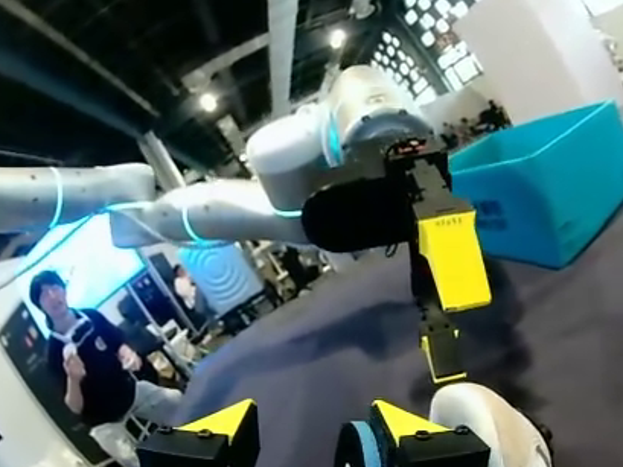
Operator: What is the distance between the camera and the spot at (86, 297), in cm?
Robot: 170.9 centimetres.
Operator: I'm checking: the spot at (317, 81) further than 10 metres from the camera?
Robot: No.
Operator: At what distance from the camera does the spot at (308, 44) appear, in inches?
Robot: 245.8 inches.
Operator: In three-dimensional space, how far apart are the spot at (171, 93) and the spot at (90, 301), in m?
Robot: 5.190 metres.
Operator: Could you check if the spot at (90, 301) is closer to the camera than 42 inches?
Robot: No.
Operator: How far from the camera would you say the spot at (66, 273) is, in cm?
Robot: 169.0 centimetres.
